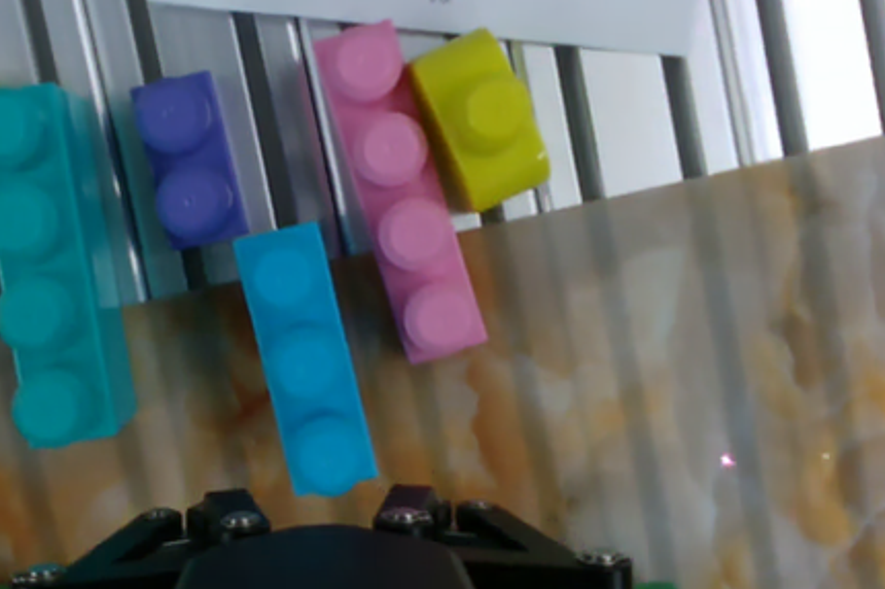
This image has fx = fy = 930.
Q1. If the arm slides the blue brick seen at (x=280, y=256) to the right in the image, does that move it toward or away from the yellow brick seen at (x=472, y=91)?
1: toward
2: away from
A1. 1

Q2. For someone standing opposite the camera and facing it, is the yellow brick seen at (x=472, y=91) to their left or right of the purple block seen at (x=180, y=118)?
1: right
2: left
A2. 2

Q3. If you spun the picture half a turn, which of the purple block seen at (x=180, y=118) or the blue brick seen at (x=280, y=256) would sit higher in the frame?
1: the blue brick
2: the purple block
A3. 1

